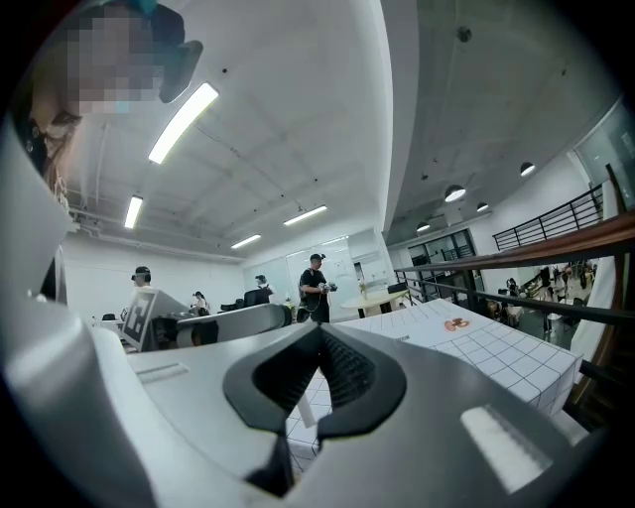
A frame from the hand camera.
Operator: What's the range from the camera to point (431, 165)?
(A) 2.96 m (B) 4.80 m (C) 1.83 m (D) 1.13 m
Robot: A
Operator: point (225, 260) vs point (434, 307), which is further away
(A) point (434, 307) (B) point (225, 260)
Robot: B
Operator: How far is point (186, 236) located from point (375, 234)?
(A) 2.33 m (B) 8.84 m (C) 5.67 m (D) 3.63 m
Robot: C
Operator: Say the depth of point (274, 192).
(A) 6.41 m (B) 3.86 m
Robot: B
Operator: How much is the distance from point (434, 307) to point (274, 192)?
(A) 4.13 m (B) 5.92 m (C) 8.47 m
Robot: A
